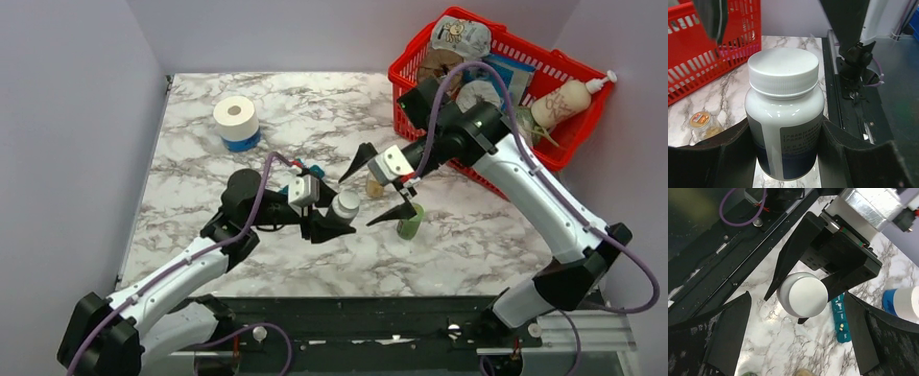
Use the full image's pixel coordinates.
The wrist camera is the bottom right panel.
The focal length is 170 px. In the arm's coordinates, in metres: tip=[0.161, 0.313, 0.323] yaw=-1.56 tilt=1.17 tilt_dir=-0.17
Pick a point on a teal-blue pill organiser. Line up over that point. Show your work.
Teal-blue pill organiser: pixel (840, 319)
Spot straight below the gripper: (794, 298)
Error right in the picture: about 0.242 m
Error up in the picture: about -0.020 m
Picture right, in the arm's axes = (cos(yaw), sin(yaw)) = (cos(-1.56), sin(-1.56)) = (0.011, -1.000)
Picture up, in the arm's axes = (-sin(yaw), cos(yaw)) = (1.000, 0.011)
Move = error right * picture right + error up * picture up = 0.242 * (0.011, -1.000) + (-0.020) * (1.000, 0.011) = (-0.017, -0.242) m
Target = tip + move = (0.161, 0.313) + (-0.017, -0.242) = (0.144, 0.071) m
Length of the move = sqrt((-0.017)^2 + (-0.242)^2) = 0.243 m
Already lined up (within 0.02 m)? 0.243 >= 0.02, so no
